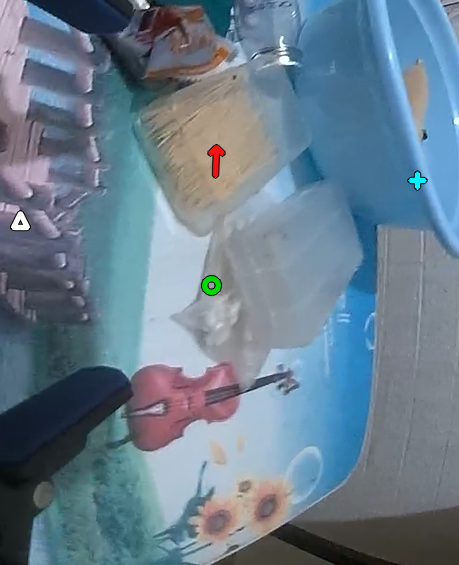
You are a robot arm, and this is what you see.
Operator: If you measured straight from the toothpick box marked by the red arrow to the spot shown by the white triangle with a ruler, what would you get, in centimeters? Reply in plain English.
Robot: The estimated distance from the spot shown by the white triangle to the toothpick box marked by the red arrow is 10.1 cm.
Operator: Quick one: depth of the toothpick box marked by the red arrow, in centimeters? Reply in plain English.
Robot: Along the camera's viewing axis, the toothpick box marked by the red arrow is 19.0 cm out.
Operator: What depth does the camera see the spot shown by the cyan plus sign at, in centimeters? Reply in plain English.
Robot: The spot shown by the cyan plus sign appears at a camera distance of 18.5 cm.
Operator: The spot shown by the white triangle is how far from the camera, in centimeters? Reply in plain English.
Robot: The distance from the camera to the spot shown by the white triangle comes out to 13.9 cm.
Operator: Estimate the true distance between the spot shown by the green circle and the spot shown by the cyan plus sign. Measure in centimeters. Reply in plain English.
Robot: As the crow flies, the spot shown by the green circle to the spot shown by the cyan plus sign is 11.8 cm.
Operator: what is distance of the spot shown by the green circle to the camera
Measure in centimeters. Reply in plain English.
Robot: The image puts the spot shown by the green circle at a depth of 20.0 cm.
